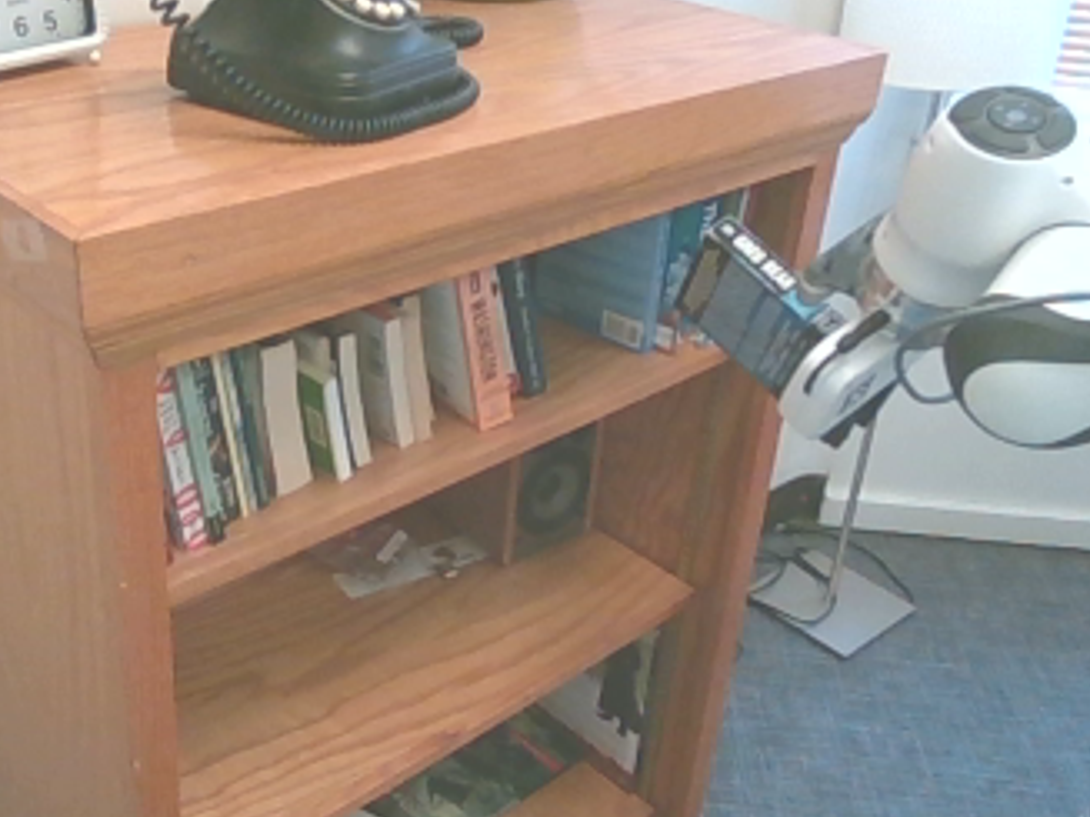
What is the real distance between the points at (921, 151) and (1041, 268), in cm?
10.1
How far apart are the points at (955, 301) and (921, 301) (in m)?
0.020
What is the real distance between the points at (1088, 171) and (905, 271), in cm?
12.5
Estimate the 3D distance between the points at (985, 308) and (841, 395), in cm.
14.9
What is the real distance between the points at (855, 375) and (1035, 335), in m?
0.169
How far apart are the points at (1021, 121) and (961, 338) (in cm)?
13.2
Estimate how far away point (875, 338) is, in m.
0.907
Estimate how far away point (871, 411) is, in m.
1.043
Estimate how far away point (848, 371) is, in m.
0.893
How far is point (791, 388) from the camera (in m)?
0.926
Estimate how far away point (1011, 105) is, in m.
0.785
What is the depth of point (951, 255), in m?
0.821
